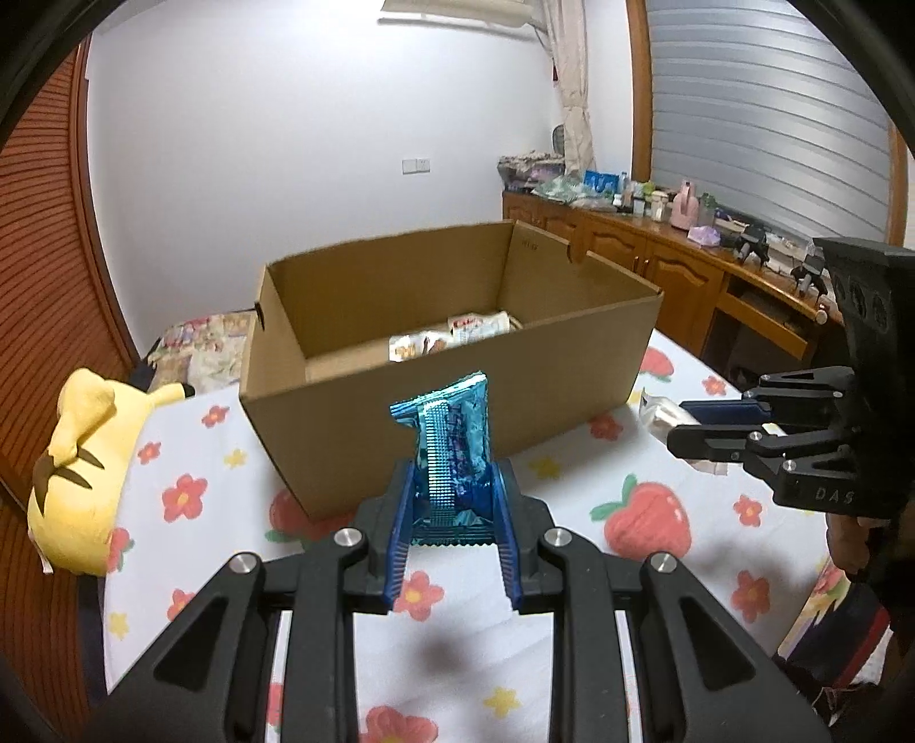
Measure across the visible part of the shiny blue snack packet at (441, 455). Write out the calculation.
Physical span: about 5.4 cm
Opposite edges: (438, 390), (447, 544)
Apparent span = sqrt((447 - 438)^2 + (544 - 390)^2) = 154 px
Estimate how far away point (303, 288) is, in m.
0.349
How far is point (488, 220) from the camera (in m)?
2.180
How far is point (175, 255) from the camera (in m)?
1.420
